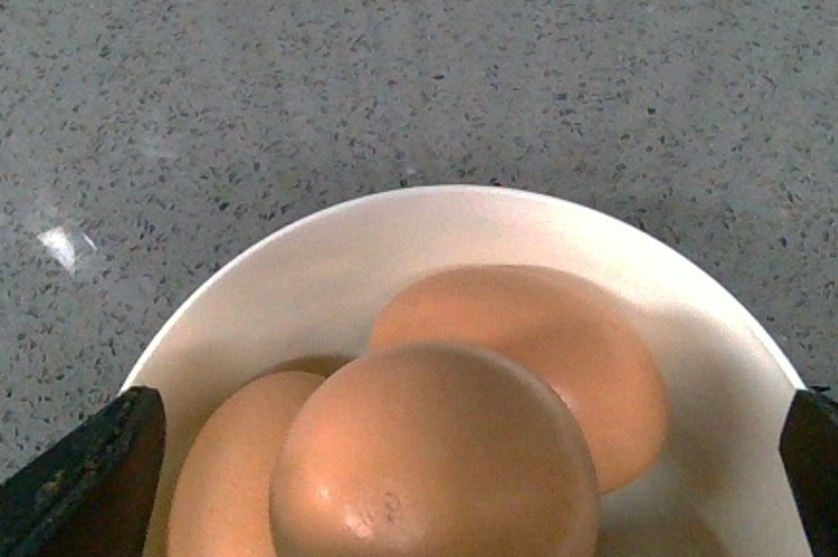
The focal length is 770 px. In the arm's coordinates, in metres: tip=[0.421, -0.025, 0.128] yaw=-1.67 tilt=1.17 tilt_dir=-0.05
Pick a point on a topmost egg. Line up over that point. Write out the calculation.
Topmost egg: at (437, 531)
Spot straight below the gripper: (459, 413)
Offset right in the picture ≈ -0.003 m
Offset up in the picture ≈ -0.018 m
Picture right, in the arm's axes = (cos(yaw), sin(yaw)) = (cos(-1.67), sin(-1.67)) = (-0.099, -0.995)
Picture up, in the arm's axes = (-sin(yaw), cos(yaw)) = (0.995, -0.099)
Move = offset right · picture right + offset up · picture up = -0.003 · (-0.099, -0.995) + (-0.018) · (0.995, -0.099) = (-0.018, 0.005) m
Target = tip + move = (0.421, -0.025) + (-0.018, 0.005) = (0.403, -0.020) m
Distance to move = √((-0.018)² + 0.005²) = 0.019 m
Lined up already (within 0.02 m)? 0.019 < 0.02, so yes
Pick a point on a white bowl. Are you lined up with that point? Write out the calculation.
White bowl: at (704, 329)
Spot straight below the gripper: (459, 413)
Offset right in the picture ≈ 0.040 m
Offset up in the picture ≈ 0.022 m
Picture right, in the arm's axes = (cos(yaw), sin(yaw)) = (cos(-1.67), sin(-1.67)) = (-0.099, -0.995)
Picture up, in the arm's axes = (-sin(yaw), cos(yaw)) = (0.995, -0.099)
Move = offset right · picture right + offset up · picture up = 0.040 · (-0.099, -0.995) + 0.022 · (0.995, -0.099) = (0.018, -0.042) m
Target = tip + move = (0.421, -0.025) + (0.018, -0.042) = (0.439, -0.067) m
Distance to move = √(0.018² + (-0.042)²) = 0.046 m
Lined up (within 0.02 m)? 0.046 ≥ 0.02, so no
